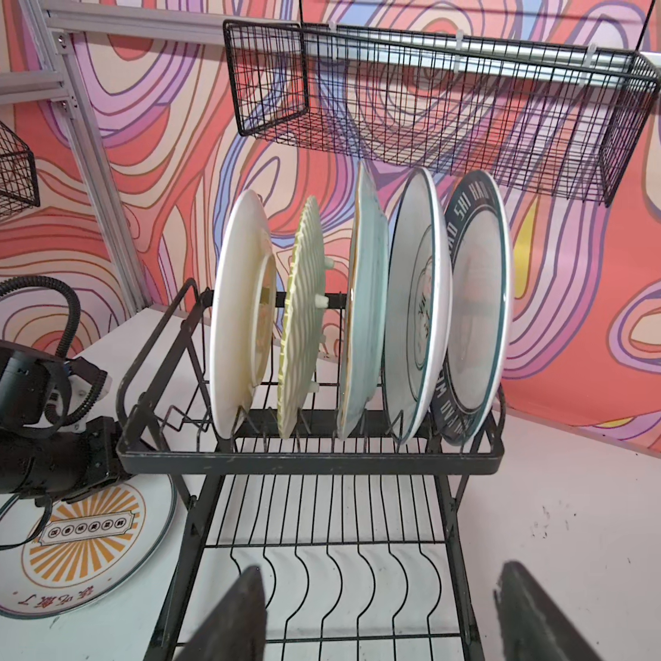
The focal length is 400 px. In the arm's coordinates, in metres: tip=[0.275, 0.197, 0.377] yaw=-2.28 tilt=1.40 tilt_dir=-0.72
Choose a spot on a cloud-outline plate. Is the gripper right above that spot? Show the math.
Cloud-outline plate: at (415, 311)
Going straight down, the gripper lands: below the image
Offset right in the image ≈ 0.041 m
Offset up in the image ≈ 0.253 m
Image right, in the arm's axes = (cos(yaw), sin(yaw)) = (cos(-2.28), sin(-2.28)) = (-0.651, -0.759)
Image up, in the arm's axes = (-sin(yaw), cos(yaw)) = (0.759, -0.651)
Move = offset right * image right + offset up * image up = 0.041 * (-0.651, -0.759) + 0.253 * (0.759, -0.651) = (0.165, -0.196) m
Goal = tip + move = (0.275, 0.197) + (0.165, -0.196) = (0.440, 0.001) m
Distance to move = sqrt(0.165^2 + (-0.196)^2) = 0.256 m
Lined up (within 0.02 m)? 0.256 >= 0.02, so no
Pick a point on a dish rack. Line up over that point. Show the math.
Dish rack: at (311, 460)
Going straight down, the gripper lands: below the image
Offset right in the image ≈ -0.036 m
Offset up in the image ≈ 0.133 m
Image right, in the arm's axes = (cos(yaw), sin(yaw)) = (cos(-2.28), sin(-2.28)) = (-0.651, -0.759)
Image up, in the arm's axes = (-sin(yaw), cos(yaw)) = (0.759, -0.651)
Move = offset right * image right + offset up * image up = -0.036 * (-0.651, -0.759) + 0.133 * (0.759, -0.651) = (0.124, -0.059) m
Goal = tip + move = (0.275, 0.197) + (0.124, -0.059) = (0.399, 0.138) m
Distance to move = sqrt(0.124^2 + (-0.059)^2) = 0.137 m
Lined up before moving (within 0.02 m)? 0.137 >= 0.02, so no
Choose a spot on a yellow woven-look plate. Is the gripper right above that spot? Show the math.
Yellow woven-look plate: at (302, 311)
Going straight down, the gripper lands: below the image
Offset right in the image ≈ -0.041 m
Offset up in the image ≈ 0.170 m
Image right, in the arm's axes = (cos(yaw), sin(yaw)) = (cos(-2.28), sin(-2.28)) = (-0.651, -0.759)
Image up, in the arm's axes = (-sin(yaw), cos(yaw)) = (0.759, -0.651)
Move = offset right * image right + offset up * image up = -0.041 * (-0.651, -0.759) + 0.170 * (0.759, -0.651) = (0.156, -0.080) m
Goal = tip + move = (0.275, 0.197) + (0.156, -0.080) = (0.431, 0.117) m
Distance to move = sqrt(0.156^2 + (-0.080)^2) = 0.175 m
Lined up (within 0.02 m)? 0.175 >= 0.02, so no
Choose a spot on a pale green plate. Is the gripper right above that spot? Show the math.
Pale green plate: at (362, 323)
Going straight down, the gripper lands: below the image
Offset right in the image ≈ -0.004 m
Offset up in the image ≈ 0.152 m
Image right, in the arm's axes = (cos(yaw), sin(yaw)) = (cos(-2.28), sin(-2.28)) = (-0.651, -0.759)
Image up, in the arm's axes = (-sin(yaw), cos(yaw)) = (0.759, -0.651)
Move = offset right * image right + offset up * image up = -0.004 * (-0.651, -0.759) + 0.152 * (0.759, -0.651) = (0.118, -0.096) m
Goal = tip + move = (0.275, 0.197) + (0.118, -0.096) = (0.393, 0.101) m
Distance to move = sqrt(0.118^2 + (-0.096)^2) = 0.152 m
Lined up (within 0.02 m)? 0.152 >= 0.02, so no
